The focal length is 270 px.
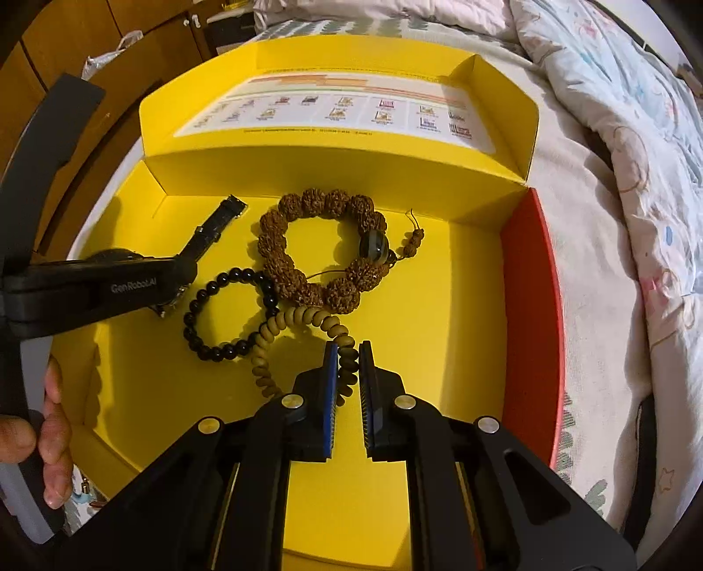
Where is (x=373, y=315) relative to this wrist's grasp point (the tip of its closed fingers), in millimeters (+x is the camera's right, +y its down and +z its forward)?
(15, -17, 32)

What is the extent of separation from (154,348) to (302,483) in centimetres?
13.8

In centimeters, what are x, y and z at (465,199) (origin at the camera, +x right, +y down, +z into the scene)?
(8.2, -5.8, 17.1)

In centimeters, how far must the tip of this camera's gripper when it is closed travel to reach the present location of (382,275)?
5.1

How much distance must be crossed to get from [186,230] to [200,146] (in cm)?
7.3

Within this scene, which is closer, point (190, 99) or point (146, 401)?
point (146, 401)

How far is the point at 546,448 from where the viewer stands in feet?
0.26

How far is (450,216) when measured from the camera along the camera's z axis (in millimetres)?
188

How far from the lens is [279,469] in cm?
5.0

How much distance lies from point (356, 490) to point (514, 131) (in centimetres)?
26.3

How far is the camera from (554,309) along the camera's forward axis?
10.7 centimetres

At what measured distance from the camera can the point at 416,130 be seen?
0.17 meters

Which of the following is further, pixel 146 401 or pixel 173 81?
pixel 173 81

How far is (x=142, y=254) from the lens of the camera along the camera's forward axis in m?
0.20

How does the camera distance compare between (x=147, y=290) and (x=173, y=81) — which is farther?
(x=173, y=81)

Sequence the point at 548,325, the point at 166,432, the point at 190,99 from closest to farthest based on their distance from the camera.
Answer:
the point at 548,325, the point at 166,432, the point at 190,99

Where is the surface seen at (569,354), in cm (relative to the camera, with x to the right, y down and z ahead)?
(16.3, 5.3, 14.6)

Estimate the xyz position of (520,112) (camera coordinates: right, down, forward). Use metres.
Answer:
(0.127, -0.124, 0.140)

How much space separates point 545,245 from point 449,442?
12.5cm

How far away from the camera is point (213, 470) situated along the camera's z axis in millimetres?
49

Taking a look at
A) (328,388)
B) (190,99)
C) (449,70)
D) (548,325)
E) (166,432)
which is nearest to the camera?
(328,388)

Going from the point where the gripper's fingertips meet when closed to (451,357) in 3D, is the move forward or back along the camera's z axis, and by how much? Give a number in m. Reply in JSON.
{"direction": "forward", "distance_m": 0.019}

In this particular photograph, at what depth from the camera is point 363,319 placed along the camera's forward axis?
16.1 centimetres

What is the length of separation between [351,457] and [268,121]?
0.24 metres

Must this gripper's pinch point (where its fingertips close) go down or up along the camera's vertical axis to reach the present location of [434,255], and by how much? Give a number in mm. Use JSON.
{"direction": "up", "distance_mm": 55}

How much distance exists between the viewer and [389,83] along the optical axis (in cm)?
23.8

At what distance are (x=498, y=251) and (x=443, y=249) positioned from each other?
4.6 cm
